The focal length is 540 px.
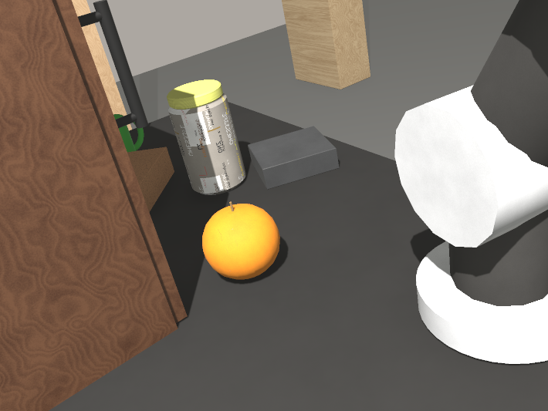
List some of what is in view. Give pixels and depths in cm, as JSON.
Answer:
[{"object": "box", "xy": [292, 156], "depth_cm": 73.5}, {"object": "jar", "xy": [206, 136], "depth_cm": 70.5}]

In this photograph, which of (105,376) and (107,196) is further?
(105,376)

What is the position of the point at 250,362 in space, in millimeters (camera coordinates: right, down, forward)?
(-20, 135, 463)

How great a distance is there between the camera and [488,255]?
395 mm

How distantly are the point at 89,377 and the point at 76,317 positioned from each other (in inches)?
2.48

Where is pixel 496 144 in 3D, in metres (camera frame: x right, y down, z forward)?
(0.136, -0.037, 0.328)

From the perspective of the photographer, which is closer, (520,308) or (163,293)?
(520,308)

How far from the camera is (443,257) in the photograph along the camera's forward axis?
478mm

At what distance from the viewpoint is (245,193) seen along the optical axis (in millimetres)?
739

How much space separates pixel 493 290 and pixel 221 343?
237 millimetres

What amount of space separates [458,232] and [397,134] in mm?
85

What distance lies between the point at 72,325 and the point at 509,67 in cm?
38.0

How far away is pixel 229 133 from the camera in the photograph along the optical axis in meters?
0.72

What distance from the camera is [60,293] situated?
43.8 cm

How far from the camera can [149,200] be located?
0.75 meters

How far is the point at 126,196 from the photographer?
0.45 m

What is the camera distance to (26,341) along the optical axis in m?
0.43

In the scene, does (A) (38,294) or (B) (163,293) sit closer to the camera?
(A) (38,294)
